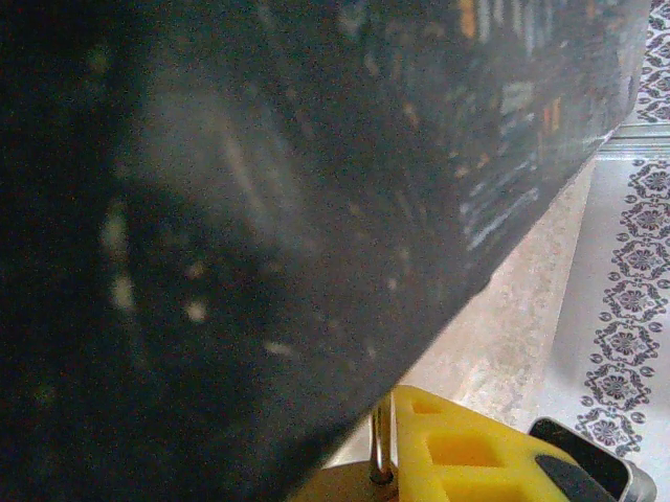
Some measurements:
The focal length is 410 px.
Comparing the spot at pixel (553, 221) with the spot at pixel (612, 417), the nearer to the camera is the spot at pixel (553, 221).
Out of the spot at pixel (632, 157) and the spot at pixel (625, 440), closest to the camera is the spot at pixel (625, 440).
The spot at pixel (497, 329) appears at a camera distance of 0.34m.
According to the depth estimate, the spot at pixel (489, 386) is 0.34m from the camera.
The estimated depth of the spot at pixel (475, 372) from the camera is 0.31m.
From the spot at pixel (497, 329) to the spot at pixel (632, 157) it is 0.47m.
